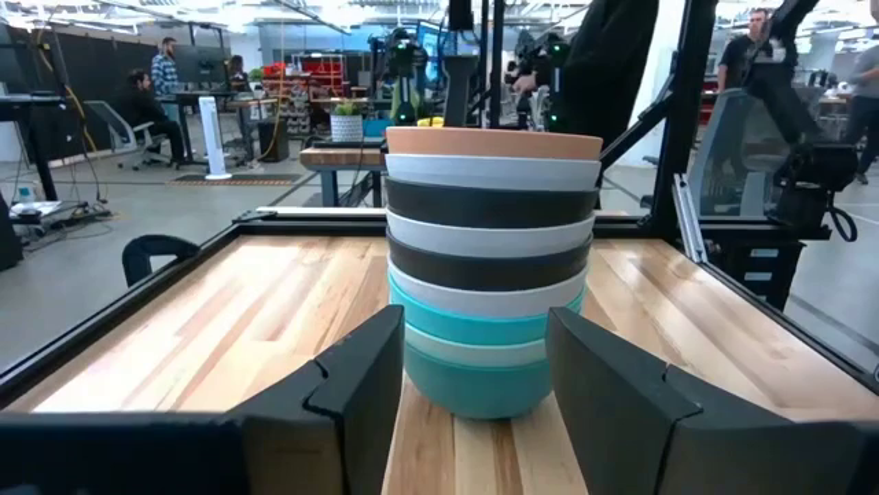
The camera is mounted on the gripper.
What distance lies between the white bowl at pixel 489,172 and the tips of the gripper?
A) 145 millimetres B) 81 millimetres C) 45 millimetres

A)

